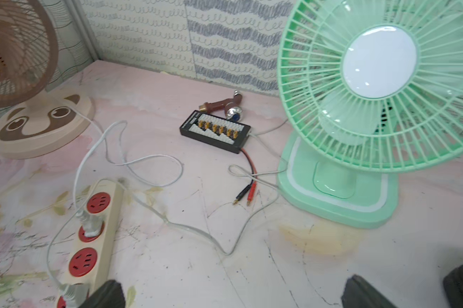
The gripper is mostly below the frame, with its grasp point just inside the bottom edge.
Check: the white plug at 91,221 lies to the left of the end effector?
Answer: yes
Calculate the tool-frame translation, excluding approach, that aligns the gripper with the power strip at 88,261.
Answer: 196 millimetres to the left, then 181 millimetres down
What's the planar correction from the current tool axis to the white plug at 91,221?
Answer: 200 millimetres to the left, then 143 millimetres down
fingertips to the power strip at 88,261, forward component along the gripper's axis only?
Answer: ~166 millimetres
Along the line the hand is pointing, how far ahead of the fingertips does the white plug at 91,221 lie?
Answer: ~198 millimetres
